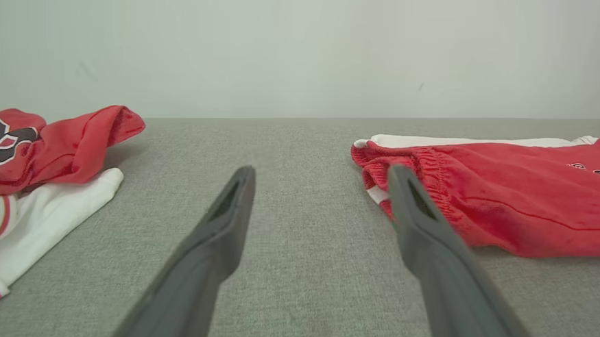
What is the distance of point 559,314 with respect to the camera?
0.20 m

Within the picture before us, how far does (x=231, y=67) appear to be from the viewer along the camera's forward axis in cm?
54.7

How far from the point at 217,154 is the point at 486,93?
1.729 feet

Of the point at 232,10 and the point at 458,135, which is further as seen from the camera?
the point at 232,10

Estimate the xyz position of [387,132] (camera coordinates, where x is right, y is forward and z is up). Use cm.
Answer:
(10.2, 39.0, 4.3)

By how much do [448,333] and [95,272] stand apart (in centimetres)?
21.8

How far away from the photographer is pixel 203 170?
0.31m

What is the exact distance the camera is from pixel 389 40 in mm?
544

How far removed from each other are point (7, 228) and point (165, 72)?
37.9 cm

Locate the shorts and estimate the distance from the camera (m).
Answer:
(537, 200), 0.228 m

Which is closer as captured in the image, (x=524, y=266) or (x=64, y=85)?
(x=524, y=266)

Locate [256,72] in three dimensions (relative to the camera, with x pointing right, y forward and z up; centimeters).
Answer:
(-7.3, 55.4, 16.0)

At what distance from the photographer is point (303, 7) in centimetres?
50.8

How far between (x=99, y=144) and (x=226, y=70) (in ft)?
1.02

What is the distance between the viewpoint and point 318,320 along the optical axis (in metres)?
0.19

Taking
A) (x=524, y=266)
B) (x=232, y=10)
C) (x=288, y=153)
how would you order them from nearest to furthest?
(x=524, y=266)
(x=288, y=153)
(x=232, y=10)

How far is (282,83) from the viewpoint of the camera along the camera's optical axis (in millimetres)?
567

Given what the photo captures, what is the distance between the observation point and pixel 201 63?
0.54m
